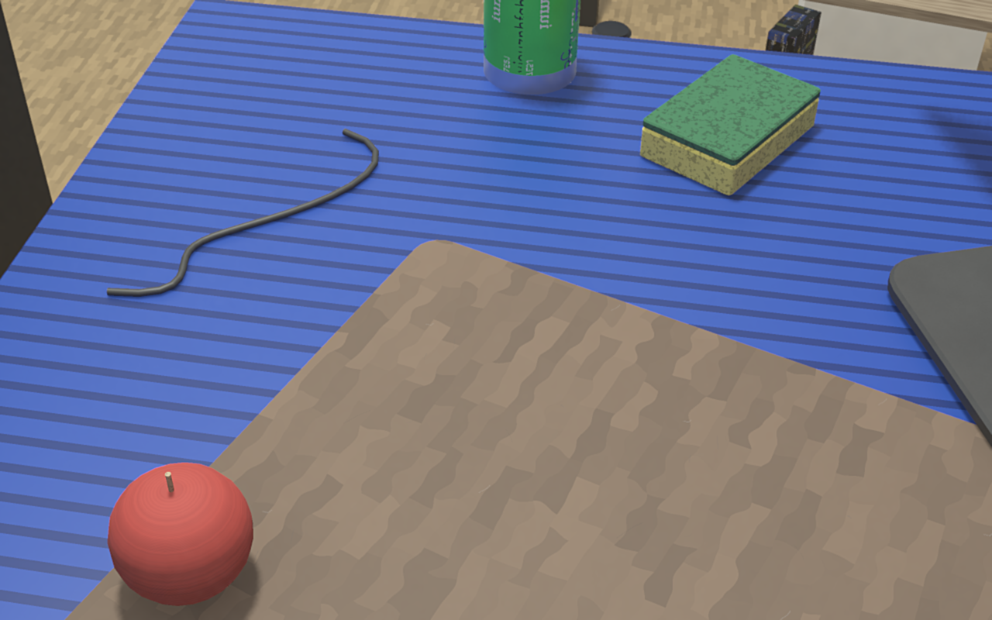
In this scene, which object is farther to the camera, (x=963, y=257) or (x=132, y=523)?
(x=963, y=257)

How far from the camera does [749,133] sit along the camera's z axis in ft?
2.728

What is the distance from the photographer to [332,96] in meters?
0.912

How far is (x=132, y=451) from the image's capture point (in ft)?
2.182

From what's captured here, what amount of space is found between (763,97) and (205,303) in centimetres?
37.9

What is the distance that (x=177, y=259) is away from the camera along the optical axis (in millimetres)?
779

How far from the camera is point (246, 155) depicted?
85.9 cm

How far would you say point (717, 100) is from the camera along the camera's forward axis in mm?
860

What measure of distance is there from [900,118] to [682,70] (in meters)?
0.153

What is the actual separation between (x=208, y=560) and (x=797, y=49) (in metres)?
1.305

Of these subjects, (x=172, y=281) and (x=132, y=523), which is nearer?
(x=132, y=523)

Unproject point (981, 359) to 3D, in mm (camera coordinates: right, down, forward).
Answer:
(256, 26, 703)

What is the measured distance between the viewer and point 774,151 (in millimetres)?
854

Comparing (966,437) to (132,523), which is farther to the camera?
(966,437)

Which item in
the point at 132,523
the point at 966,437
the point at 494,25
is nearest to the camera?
the point at 132,523

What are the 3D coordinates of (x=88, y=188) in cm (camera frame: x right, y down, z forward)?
(-25.3, -7.5, 83.0)

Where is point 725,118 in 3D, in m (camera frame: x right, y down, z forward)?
(0.145, -0.121, 0.844)

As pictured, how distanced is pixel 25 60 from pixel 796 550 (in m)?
2.293

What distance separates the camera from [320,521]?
62.9 centimetres

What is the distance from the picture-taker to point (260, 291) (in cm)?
75.8

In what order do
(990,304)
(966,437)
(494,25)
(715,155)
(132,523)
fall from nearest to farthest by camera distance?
(132,523) < (966,437) < (990,304) < (715,155) < (494,25)

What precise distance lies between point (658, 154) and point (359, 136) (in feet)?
0.636

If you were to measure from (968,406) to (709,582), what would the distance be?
181 mm
